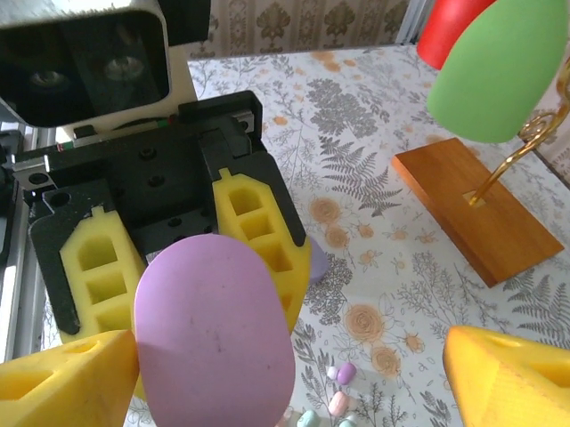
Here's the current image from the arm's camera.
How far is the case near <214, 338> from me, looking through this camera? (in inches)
Roughly 3.6 in from the viewpoint.
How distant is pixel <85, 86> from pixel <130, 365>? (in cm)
7.3 cm
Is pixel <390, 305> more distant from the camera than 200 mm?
yes
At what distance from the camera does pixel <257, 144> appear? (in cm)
Looks like 16.2 cm.
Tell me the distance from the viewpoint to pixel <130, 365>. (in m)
Depth: 0.090 m.
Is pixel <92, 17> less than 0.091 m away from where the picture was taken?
yes
